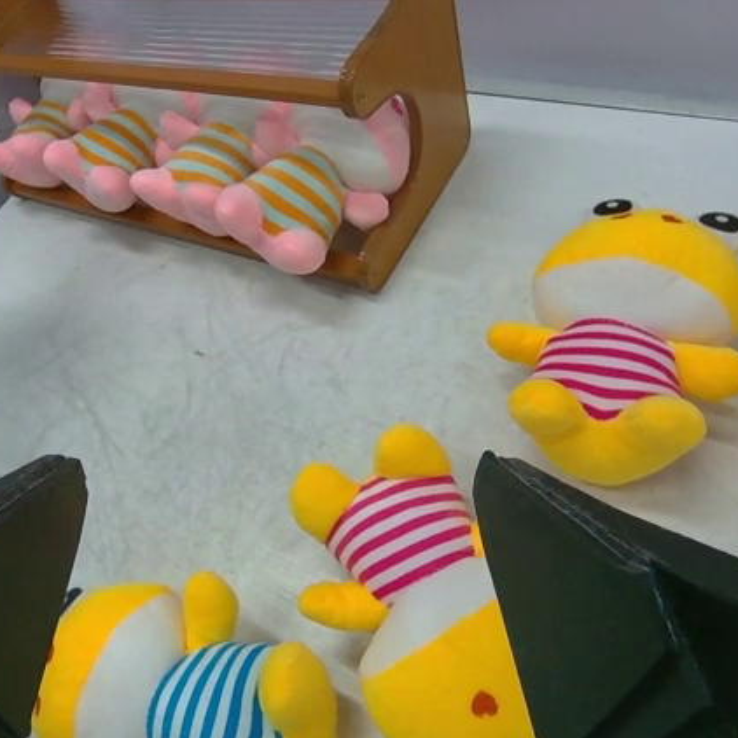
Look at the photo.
Query: Would the right arm have the shorter reach to the pink-striped shirt at (x=611, y=362), if arms stood at the photo's left and right edges?
Result: Yes.
Query: Does hugging the right side of the frame give more or less clearance from the pink-striped shirt at (x=611, y=362) than hugging the left side?
Result: Less.
